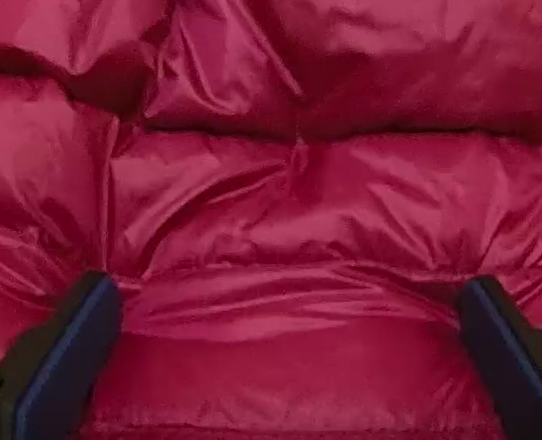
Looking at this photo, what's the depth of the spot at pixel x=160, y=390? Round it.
Around 0.09 metres
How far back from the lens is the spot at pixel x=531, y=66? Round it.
Around 0.13 metres
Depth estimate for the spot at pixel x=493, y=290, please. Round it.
Around 0.09 metres
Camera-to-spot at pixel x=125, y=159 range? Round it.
Around 0.12 metres
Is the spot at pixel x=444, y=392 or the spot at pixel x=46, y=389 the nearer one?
The spot at pixel x=46, y=389
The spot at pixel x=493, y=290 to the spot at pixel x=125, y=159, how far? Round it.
Around 0.09 metres
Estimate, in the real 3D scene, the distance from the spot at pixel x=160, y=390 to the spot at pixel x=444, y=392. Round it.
Around 0.06 metres
